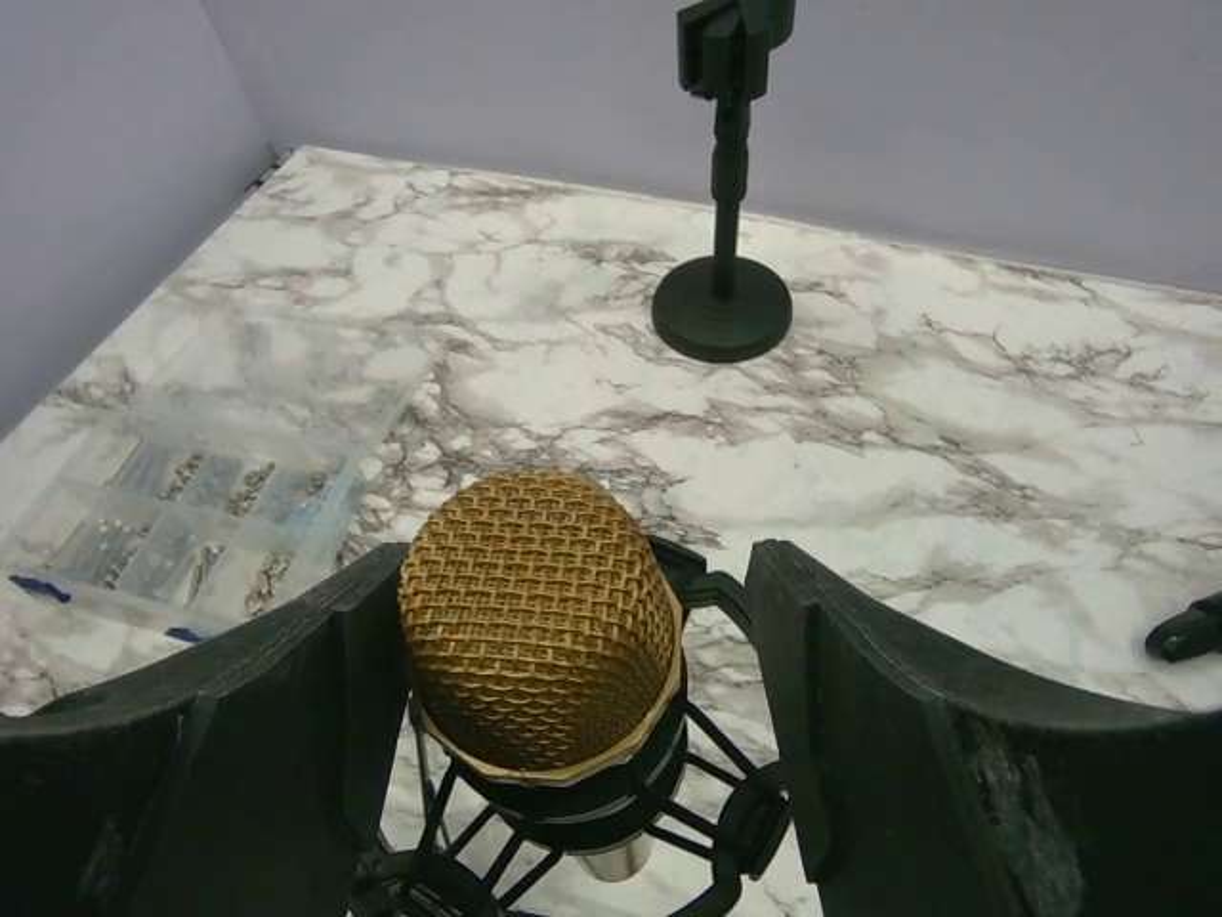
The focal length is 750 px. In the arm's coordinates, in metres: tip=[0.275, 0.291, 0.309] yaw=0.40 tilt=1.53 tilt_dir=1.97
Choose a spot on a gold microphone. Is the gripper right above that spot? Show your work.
Gold microphone: at (541, 610)
Where the gripper would land: (585, 561)
Offset right in the image ≈ -0.002 m
Offset up in the image ≈ -0.026 m
Image right, in the arm's axes = (cos(yaw), sin(yaw)) = (cos(0.40), sin(0.40)) = (0.921, 0.389)
Image up, in the arm's axes = (-sin(yaw), cos(yaw)) = (-0.389, 0.921)
Move = offset right × image right + offset up × image up = -0.002 × (0.921, 0.389) + (-0.026) × (-0.389, 0.921) = (0.008, -0.025) m
Goal = tip + move = (0.275, 0.291) + (0.008, -0.025) = (0.283, 0.266) m
Length of the move = √(0.008² + (-0.025)²) = 0.026 m
Lined up (within 0.02 m)? 0.026 ≥ 0.02, so no
